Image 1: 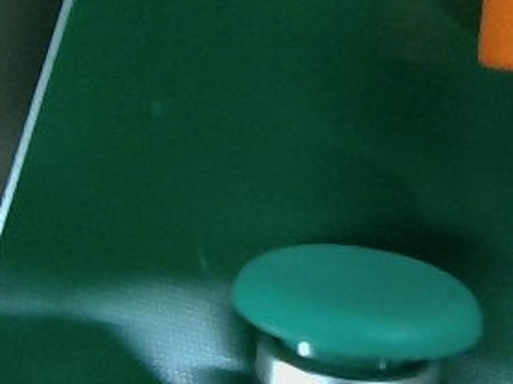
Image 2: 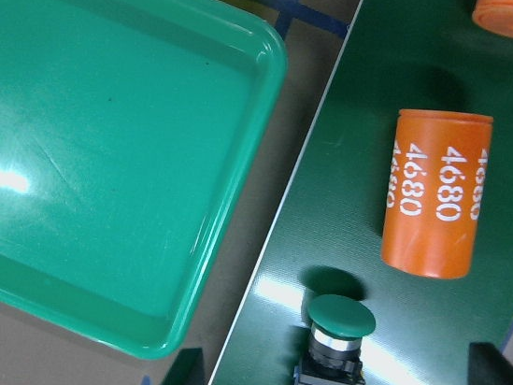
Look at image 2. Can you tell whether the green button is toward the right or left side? right
